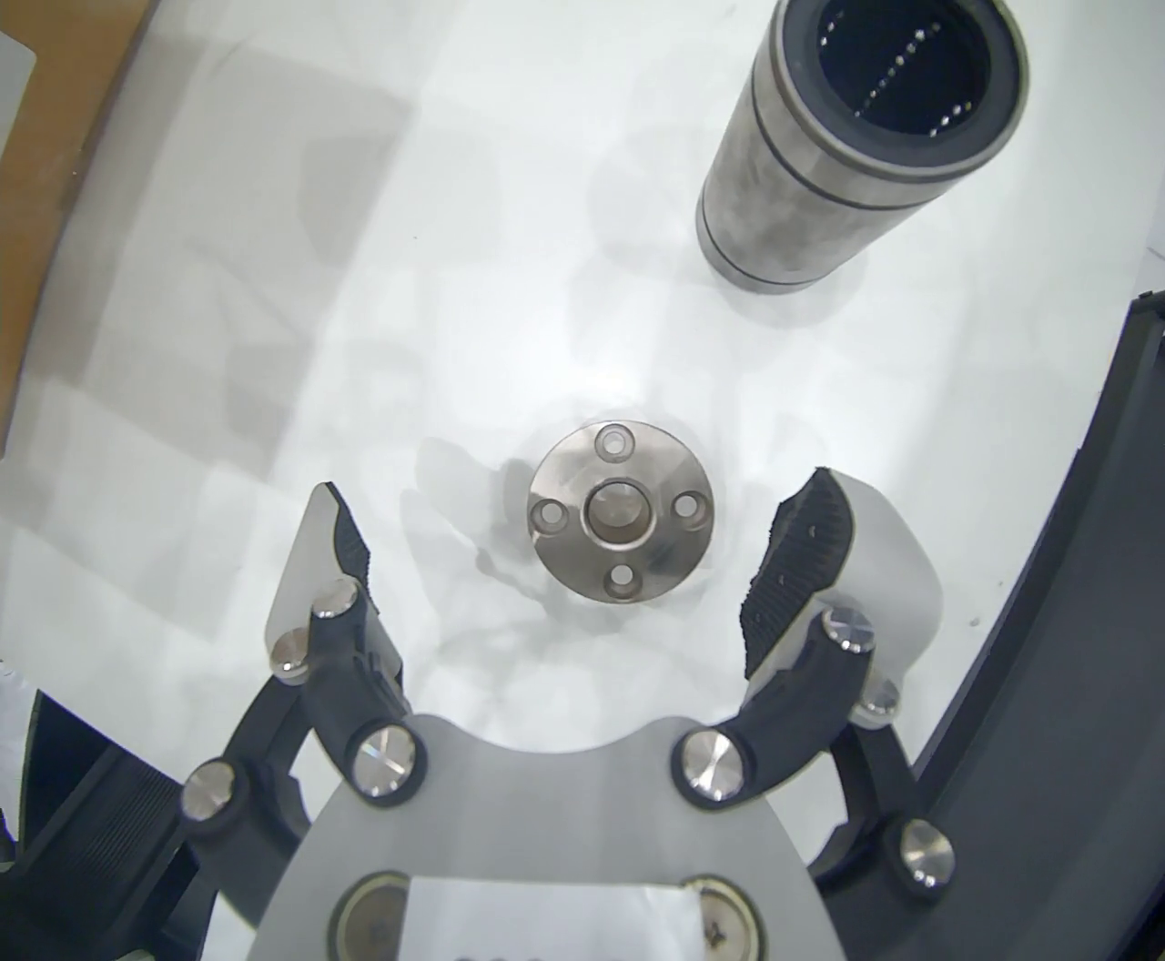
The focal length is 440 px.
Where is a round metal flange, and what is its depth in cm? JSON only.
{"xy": [623, 520], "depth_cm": 12.9}
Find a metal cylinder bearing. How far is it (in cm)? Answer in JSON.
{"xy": [854, 136], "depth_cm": 7.3}
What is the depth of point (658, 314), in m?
0.148
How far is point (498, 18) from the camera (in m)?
0.145
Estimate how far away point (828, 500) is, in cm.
8.6
